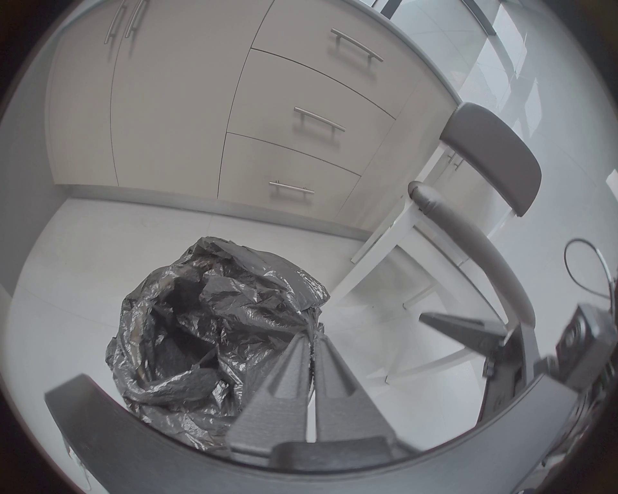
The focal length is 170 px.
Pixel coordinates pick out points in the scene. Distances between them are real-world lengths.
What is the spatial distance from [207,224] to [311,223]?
0.439 m

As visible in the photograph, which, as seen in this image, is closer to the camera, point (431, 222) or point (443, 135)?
point (431, 222)

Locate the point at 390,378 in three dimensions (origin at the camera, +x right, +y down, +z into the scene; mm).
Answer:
(271, 433, 424)

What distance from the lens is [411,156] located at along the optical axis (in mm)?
512

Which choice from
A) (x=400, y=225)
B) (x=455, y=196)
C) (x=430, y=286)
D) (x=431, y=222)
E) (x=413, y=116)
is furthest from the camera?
(x=455, y=196)

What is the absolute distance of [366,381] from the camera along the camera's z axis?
1.299ft

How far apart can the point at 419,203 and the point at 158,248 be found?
0.666 meters

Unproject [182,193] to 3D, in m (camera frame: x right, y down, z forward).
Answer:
(-0.415, -0.178, 0.452)

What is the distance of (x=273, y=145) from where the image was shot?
42.1cm

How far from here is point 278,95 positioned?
0.319 metres

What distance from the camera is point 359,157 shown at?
19.48 inches

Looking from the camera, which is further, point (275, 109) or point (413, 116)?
point (413, 116)

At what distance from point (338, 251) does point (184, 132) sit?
2.377 ft

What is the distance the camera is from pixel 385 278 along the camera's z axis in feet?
2.550

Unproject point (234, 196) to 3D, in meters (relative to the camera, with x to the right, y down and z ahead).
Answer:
(-0.249, -0.170, 0.515)

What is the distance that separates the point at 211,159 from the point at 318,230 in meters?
0.546

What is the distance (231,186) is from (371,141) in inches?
18.51

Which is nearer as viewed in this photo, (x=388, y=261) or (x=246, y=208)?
(x=246, y=208)

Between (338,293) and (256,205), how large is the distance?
406 mm

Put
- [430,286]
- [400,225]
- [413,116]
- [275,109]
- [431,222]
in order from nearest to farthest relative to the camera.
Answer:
[431,222]
[400,225]
[275,109]
[413,116]
[430,286]

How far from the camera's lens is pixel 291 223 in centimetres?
73.9

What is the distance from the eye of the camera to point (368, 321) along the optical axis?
56.0 cm

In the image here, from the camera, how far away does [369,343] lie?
1.631 ft
